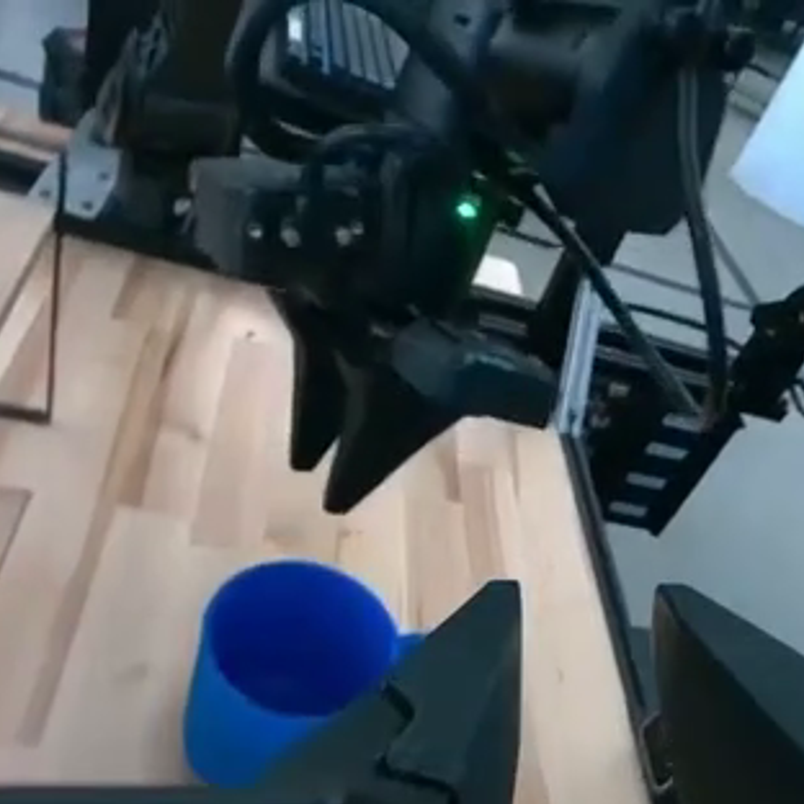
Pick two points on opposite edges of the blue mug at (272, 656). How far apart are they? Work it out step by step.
Physical span ≈ 10.0 cm
Edges: (184, 725), (363, 586)
Span in pixels = sqrt((363 - 184)^2 + (725 - 586)^2) = 227 px
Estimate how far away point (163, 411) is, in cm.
56.1
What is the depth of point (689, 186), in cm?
26.9
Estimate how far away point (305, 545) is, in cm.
52.4
